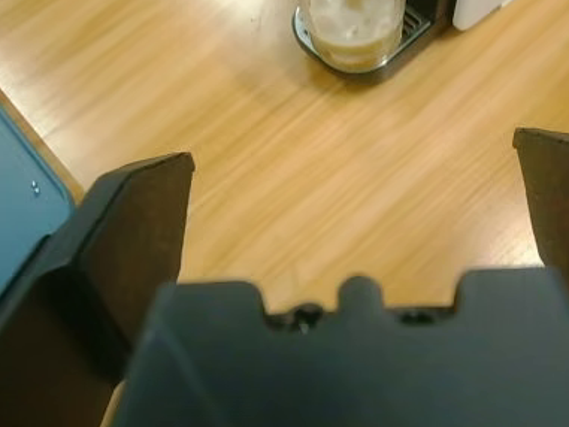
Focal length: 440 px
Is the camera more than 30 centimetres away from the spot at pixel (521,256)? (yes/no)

No

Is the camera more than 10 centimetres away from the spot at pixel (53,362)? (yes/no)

No

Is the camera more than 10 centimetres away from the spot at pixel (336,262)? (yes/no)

Yes

